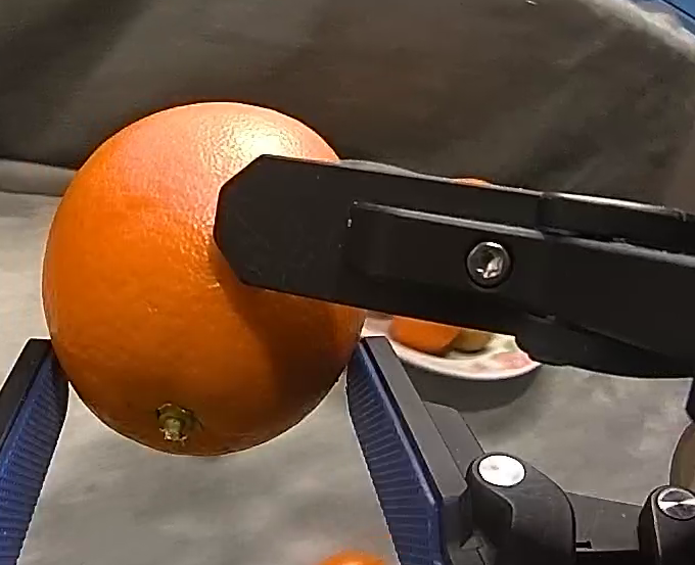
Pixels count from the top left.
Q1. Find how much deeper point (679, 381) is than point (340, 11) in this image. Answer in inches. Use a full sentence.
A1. The camera's distance to point (679, 381) is greater than its distance to point (340, 11) by 4.1 in.

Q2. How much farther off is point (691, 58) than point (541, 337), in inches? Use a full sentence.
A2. The depth of point (691, 58) minus the depth of point (541, 337) comes out to 15.6 in.

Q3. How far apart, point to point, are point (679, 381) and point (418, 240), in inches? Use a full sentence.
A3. The Euclidean distance from point (679, 381) to point (418, 240) measures 16.7 in.

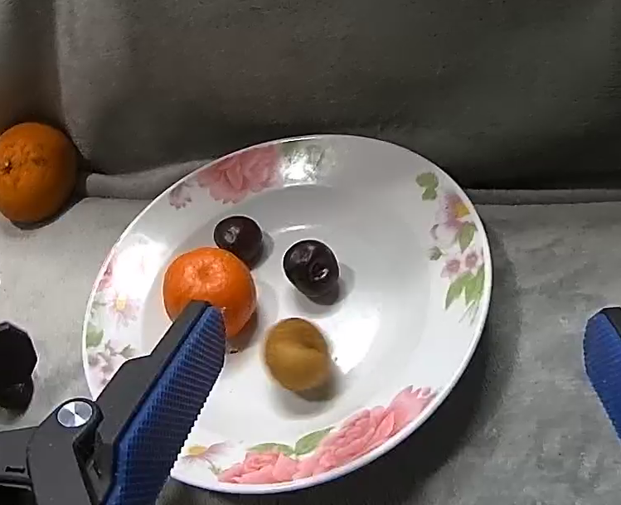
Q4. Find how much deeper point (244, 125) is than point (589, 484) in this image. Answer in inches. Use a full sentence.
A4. The camera's distance to point (244, 125) is greater than its distance to point (589, 484) by 5.0 in.

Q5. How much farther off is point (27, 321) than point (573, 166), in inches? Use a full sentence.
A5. The depth of point (27, 321) minus the depth of point (573, 166) comes out to 2.0 in.

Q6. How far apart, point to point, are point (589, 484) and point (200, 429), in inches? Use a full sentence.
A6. The Euclidean distance from point (589, 484) to point (200, 429) measures 5.6 in.

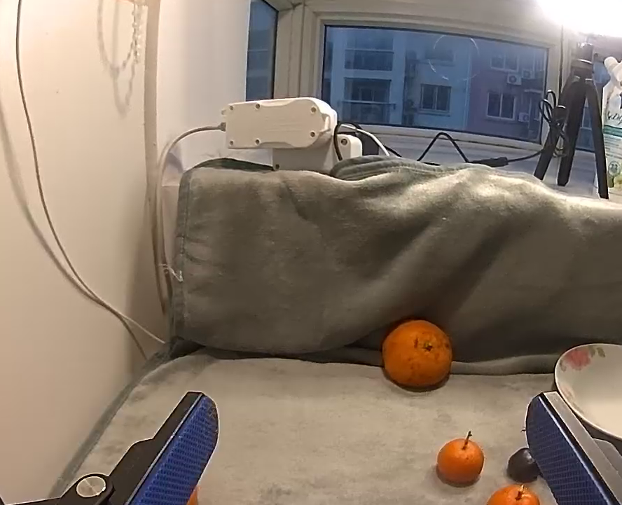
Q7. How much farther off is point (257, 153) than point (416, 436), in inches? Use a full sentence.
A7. The depth of point (257, 153) minus the depth of point (416, 436) comes out to 7.0 in.

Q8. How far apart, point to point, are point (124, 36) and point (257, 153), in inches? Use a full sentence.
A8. The Euclidean distance from point (124, 36) to point (257, 153) measures 8.8 in.

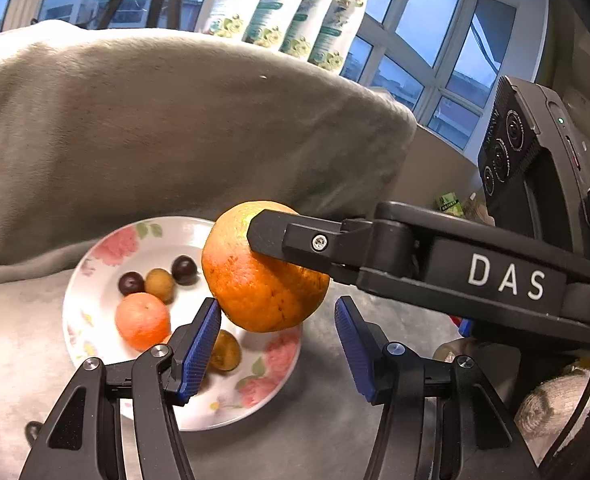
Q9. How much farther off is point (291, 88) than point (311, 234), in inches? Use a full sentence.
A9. The depth of point (291, 88) minus the depth of point (311, 234) comes out to 4.0 in.

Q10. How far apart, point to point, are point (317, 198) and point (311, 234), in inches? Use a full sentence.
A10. The Euclidean distance from point (317, 198) to point (311, 234) measures 9.0 in.

